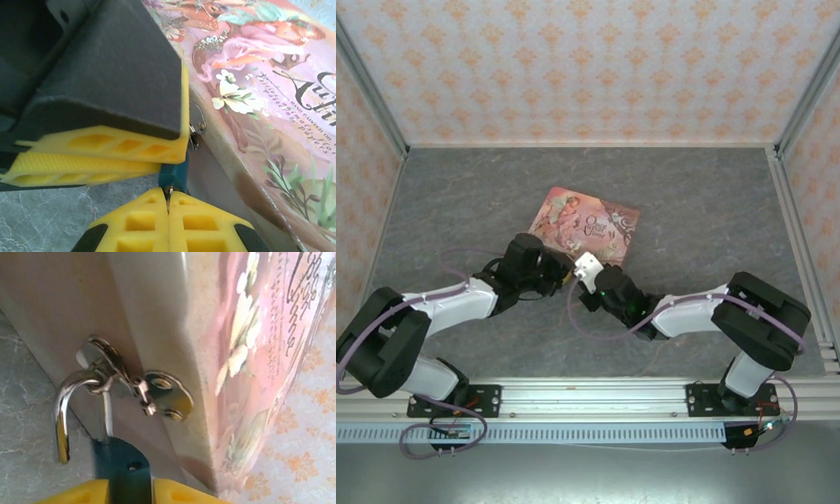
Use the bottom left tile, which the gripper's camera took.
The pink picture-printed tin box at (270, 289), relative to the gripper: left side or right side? Right, as far as I can tell.
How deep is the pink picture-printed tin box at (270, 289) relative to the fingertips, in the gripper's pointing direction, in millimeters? 31 millimeters from the fingertips.
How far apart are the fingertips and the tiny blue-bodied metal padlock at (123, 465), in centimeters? Roughly 0.9 centimeters.
